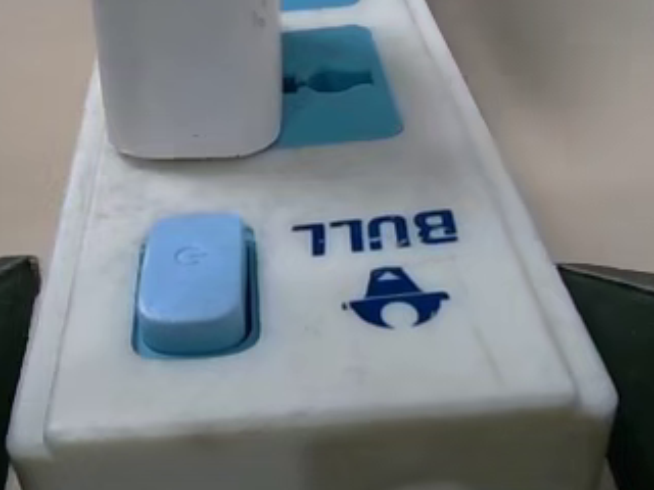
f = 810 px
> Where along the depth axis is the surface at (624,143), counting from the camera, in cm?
15.9 centimeters
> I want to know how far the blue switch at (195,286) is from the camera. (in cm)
7.9 centimeters
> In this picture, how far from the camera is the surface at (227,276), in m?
0.080 meters
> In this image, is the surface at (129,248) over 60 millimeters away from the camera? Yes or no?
Yes
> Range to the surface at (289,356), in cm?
7.7 centimeters
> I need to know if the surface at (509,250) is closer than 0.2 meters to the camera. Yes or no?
Yes
